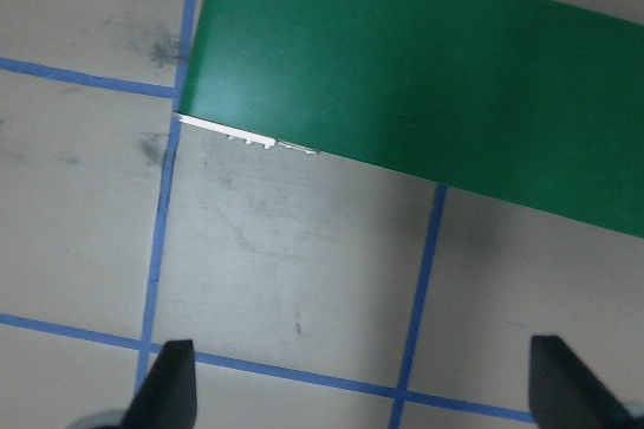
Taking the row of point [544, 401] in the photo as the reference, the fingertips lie above it.
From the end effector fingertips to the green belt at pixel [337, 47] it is 276 mm.
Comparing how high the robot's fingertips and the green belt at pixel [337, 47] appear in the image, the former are lower.
